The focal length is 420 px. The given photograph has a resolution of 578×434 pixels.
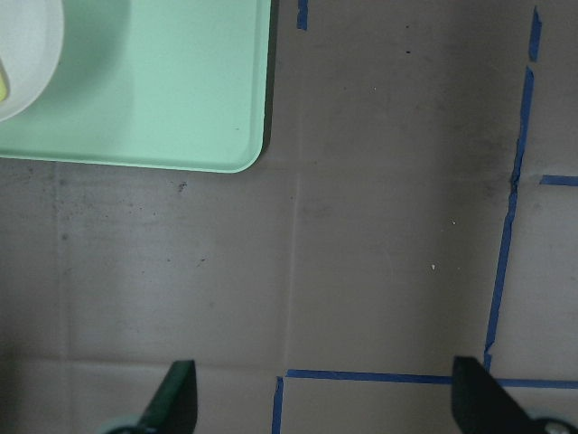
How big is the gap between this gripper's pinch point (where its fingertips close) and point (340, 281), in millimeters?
305

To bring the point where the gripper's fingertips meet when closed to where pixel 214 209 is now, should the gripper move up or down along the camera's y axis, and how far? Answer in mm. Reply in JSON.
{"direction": "up", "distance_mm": 66}

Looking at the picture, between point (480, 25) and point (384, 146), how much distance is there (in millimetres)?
151

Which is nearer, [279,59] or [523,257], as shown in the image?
[279,59]

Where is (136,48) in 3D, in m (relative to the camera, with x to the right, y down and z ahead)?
(-0.152, -0.166, 0.413)

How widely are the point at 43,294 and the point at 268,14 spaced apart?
14.95 inches

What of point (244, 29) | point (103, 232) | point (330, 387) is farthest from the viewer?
point (330, 387)

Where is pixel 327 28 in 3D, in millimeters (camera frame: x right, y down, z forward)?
(36, -187, 417)

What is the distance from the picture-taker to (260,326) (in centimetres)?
46.9

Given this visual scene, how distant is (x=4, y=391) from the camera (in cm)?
47.8

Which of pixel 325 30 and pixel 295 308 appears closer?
pixel 325 30

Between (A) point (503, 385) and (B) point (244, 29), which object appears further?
(A) point (503, 385)

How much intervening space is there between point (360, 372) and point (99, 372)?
11.68 inches

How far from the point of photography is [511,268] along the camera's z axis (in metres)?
0.462

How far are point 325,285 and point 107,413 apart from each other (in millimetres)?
294

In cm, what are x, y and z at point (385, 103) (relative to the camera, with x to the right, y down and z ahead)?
(9.6, -11.6, 43.0)

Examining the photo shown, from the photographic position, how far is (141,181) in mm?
439

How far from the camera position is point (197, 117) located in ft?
1.401

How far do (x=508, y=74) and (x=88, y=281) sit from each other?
0.493m

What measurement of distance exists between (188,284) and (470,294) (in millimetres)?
312

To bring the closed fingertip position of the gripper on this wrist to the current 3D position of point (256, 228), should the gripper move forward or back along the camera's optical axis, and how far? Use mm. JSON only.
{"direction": "forward", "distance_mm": 290}

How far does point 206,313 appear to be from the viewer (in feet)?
1.528

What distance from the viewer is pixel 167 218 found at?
1.466 feet

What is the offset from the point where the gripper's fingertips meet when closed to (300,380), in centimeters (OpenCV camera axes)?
(-0.1, 12.9, 32.1)

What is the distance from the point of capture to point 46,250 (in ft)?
1.478

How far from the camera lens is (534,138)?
1.438ft

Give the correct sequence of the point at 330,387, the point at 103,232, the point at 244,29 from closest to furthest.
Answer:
1. the point at 244,29
2. the point at 103,232
3. the point at 330,387
